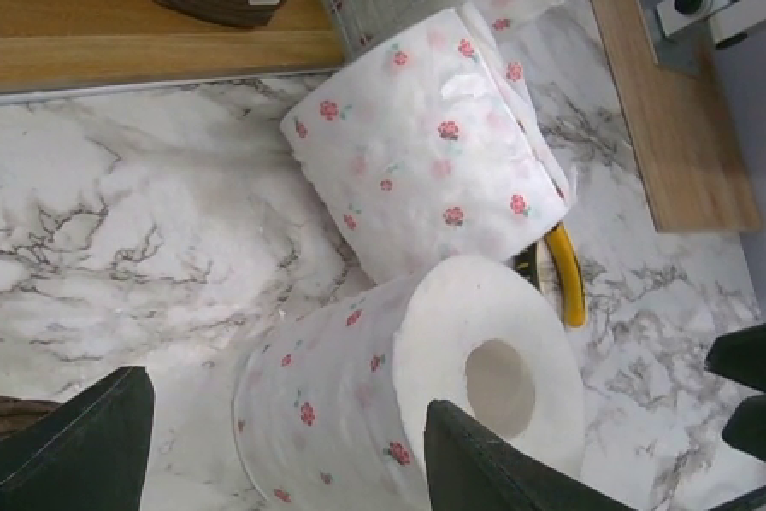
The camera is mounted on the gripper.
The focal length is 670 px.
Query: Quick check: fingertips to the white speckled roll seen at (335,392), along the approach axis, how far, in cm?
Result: 6.3 cm or so.
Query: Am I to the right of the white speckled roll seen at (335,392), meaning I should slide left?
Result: no
